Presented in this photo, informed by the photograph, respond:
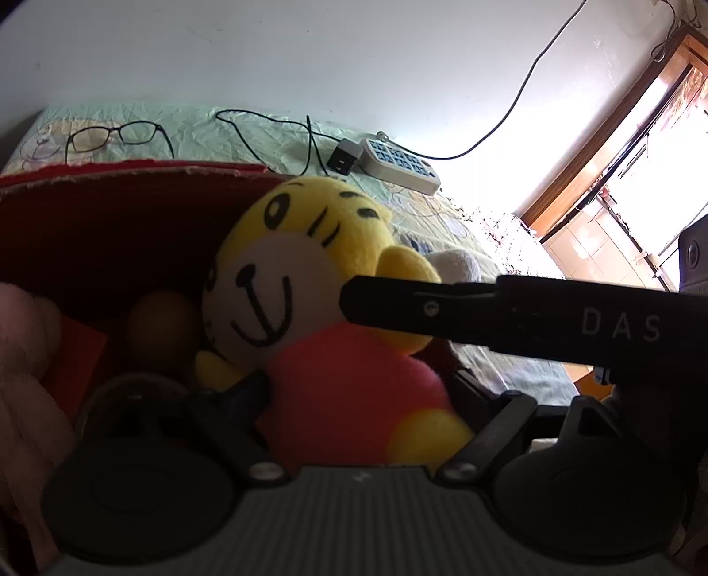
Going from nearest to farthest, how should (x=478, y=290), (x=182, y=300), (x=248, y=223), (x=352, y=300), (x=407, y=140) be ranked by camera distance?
(x=478, y=290)
(x=352, y=300)
(x=248, y=223)
(x=182, y=300)
(x=407, y=140)

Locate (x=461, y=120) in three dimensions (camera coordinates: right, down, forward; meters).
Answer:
(0.255, -0.460, 0.759)

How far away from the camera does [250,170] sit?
17.1 centimetres

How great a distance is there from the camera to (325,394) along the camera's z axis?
11.7cm

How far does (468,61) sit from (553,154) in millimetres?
704

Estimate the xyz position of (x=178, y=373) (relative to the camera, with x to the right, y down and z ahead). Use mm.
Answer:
(-108, 46, 166)

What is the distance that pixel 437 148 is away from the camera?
32.34 inches

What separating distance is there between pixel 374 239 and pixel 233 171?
3.58 inches

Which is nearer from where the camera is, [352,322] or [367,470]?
[367,470]

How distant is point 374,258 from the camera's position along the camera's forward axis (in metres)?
0.136

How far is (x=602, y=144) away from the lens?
3.421ft

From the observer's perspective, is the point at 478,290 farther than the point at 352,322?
No

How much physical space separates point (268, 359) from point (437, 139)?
0.826 m

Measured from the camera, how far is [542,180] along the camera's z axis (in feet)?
3.991

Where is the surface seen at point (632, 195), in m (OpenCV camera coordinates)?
(1.967, -0.728, 1.744)

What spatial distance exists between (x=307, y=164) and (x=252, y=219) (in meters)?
0.358

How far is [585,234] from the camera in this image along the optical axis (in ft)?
7.314

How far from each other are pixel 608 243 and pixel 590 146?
4.503 ft

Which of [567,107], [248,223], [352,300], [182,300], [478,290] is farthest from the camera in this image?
[567,107]

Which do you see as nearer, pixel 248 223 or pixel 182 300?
pixel 248 223

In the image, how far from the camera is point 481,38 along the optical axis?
0.546 m

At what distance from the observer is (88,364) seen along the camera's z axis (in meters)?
0.129

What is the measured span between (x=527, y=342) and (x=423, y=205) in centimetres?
53.7
